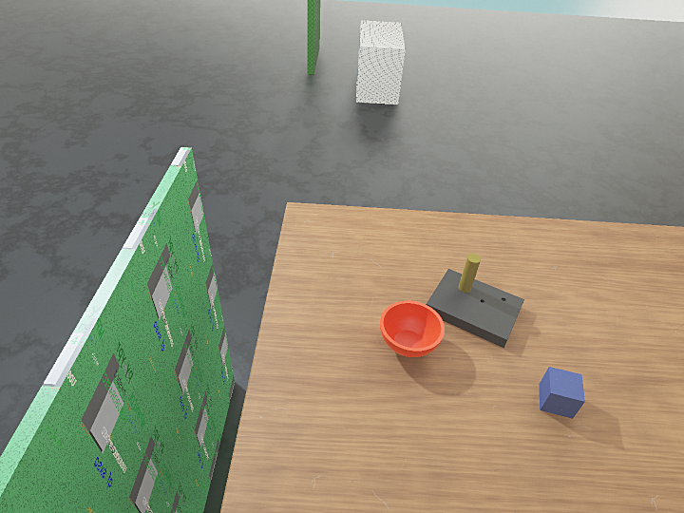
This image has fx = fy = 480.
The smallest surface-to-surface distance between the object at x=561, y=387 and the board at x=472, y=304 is 2.7 inches.
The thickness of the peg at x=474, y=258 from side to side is 0.8 inches.
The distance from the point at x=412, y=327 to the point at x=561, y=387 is 8.4 inches.
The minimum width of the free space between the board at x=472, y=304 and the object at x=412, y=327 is 1.2 inches.
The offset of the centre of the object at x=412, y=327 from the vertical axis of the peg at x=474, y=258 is 5.6 inches.
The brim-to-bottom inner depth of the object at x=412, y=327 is 1.5 inches.
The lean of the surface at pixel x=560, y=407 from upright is 0°.
